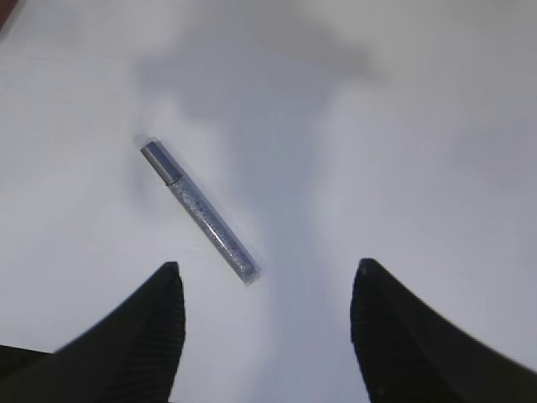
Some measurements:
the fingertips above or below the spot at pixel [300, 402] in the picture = above
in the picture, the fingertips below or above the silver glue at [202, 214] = below
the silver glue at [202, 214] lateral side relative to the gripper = left
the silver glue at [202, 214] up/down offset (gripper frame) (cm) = 7 down
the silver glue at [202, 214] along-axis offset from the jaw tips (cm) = 17
